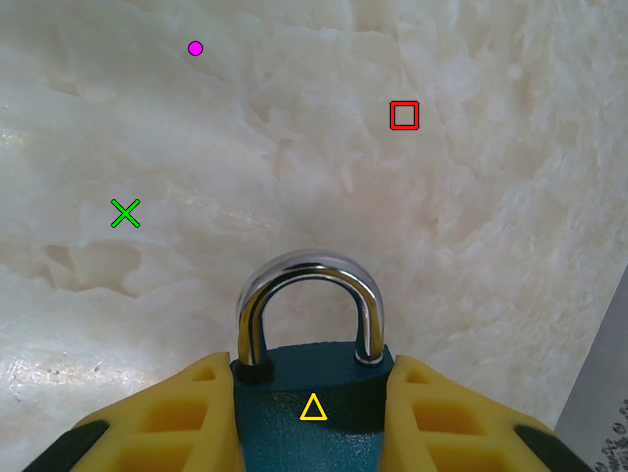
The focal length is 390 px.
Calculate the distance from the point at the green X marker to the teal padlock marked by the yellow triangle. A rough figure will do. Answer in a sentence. The teal padlock marked by the yellow triangle lies at a distance from the point at the green X marker of about 14 cm.
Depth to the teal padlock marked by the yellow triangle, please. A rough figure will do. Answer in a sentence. The camera is separated from the teal padlock marked by the yellow triangle by 8 cm.
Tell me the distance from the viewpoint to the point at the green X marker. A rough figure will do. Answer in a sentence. The z-distance from the camera to the point at the green X marker is 18 cm.
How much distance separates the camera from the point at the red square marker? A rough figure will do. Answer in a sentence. The depth of the point at the red square marker is 25 cm.
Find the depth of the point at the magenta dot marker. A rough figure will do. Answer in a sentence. The depth of the point at the magenta dot marker is 18 cm.
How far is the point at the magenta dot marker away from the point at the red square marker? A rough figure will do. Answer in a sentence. Taking depth into account, the point at the magenta dot marker and the point at the red square marker are 13 cm apart.
